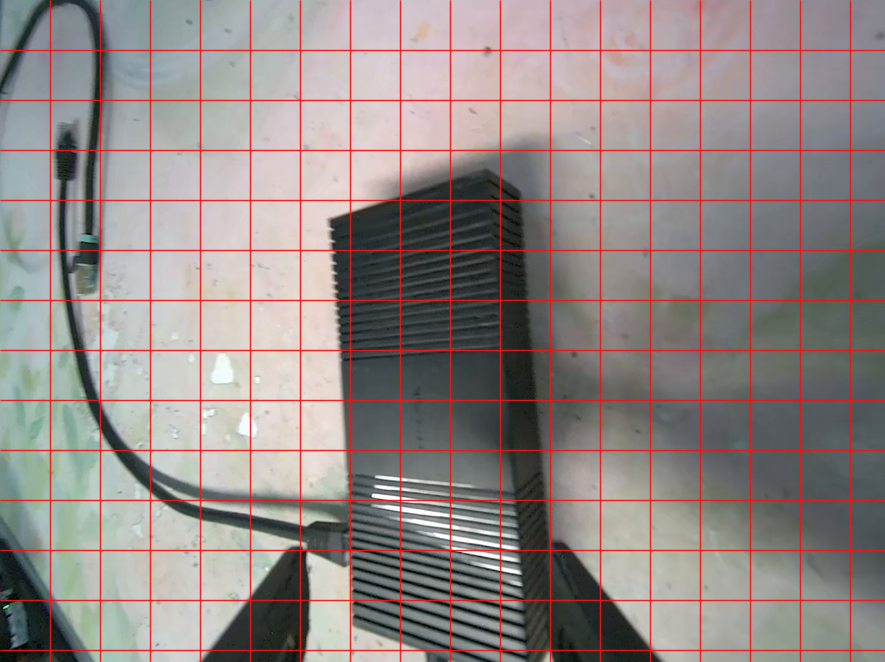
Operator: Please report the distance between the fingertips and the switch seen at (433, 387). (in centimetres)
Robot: Around 5.3cm, I'd say.
